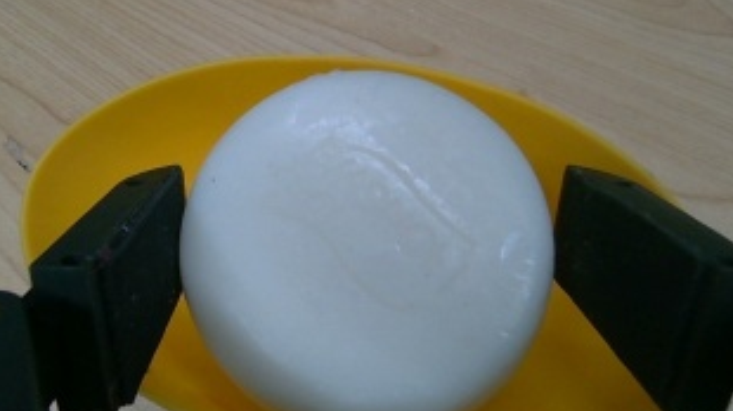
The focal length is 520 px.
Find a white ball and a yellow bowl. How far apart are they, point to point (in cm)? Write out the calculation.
White ball: pixel (367, 225), depth ~ 7.1 cm
Yellow bowl: pixel (173, 109), depth ~ 10.0 cm
Gap in the image plane ~ 4.1 cm
Depth gap = 10.0 - 7.1 = 2.9 cm
Distance = sqrt(gap in the image plane**2 + depth gap**2) = sqrt(4.1**2 + 2.9**2) = 5.0 cm
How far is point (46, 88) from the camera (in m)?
0.19
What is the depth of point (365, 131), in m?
0.08
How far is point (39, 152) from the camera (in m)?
0.17
